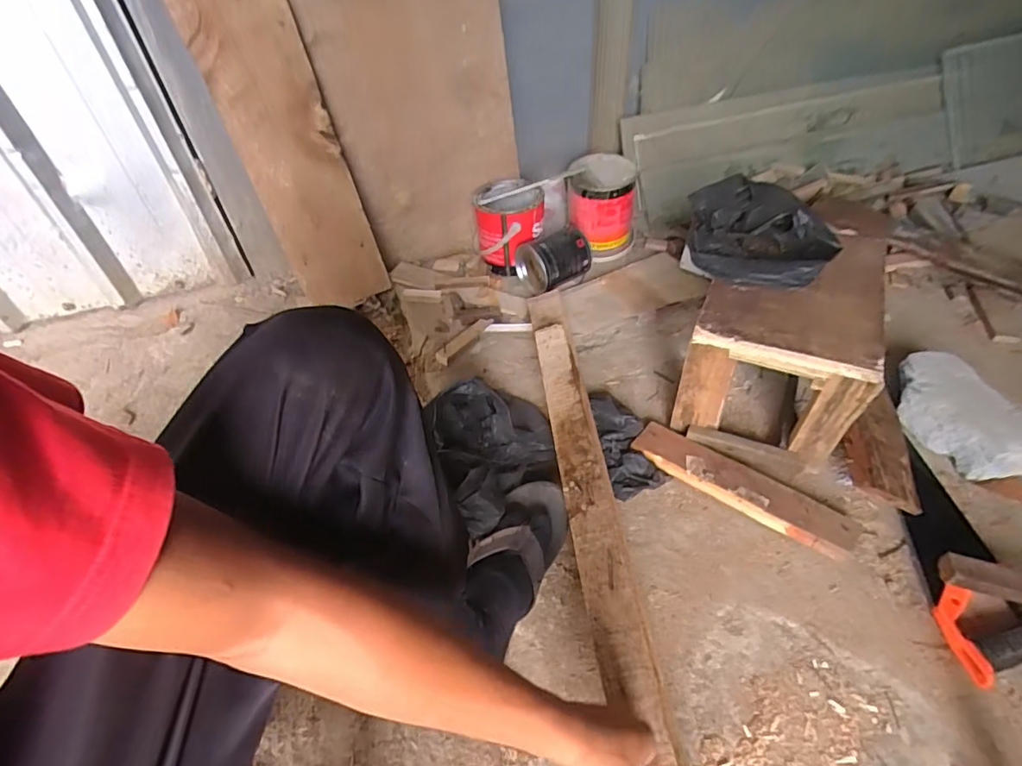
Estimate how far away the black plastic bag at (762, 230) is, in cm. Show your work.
Edge pixels: (684, 246), (841, 245)
True size ≈ 23.1 cm
Size in pixels = √((841 − 684)² + (246 − 245)²) = 157 px
Focal length ≈ 530 px
Depth = focal length × true size / size in pixels = 530 × 23.1 / 157 = 78.0 cm
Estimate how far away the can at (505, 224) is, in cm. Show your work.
Edge pixels: (508, 178), (508, 275)
True size ≈ 21.3 cm
Size in pixels = 275 − 178 = 97 px
Depth = focal length × true size / size in pixels = 530 × 21.3 / 97 = 116.4 cm
